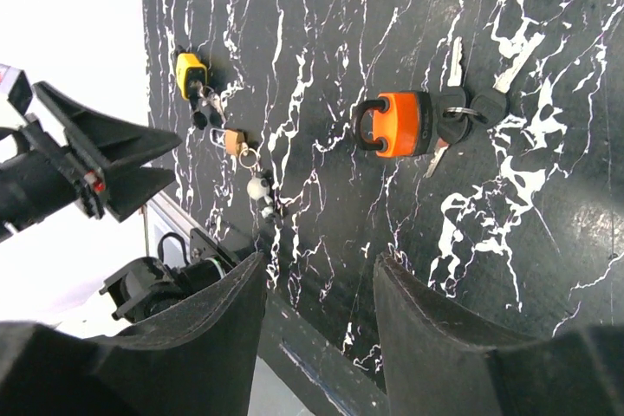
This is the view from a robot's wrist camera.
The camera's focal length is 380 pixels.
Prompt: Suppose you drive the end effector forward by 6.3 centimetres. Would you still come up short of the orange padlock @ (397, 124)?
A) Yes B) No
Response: A

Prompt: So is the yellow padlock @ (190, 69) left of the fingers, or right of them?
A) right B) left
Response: B

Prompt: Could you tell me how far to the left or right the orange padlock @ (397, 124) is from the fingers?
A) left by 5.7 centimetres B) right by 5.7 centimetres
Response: B

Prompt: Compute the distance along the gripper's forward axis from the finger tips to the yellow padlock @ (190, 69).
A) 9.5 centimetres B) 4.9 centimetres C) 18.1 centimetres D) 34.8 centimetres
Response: D

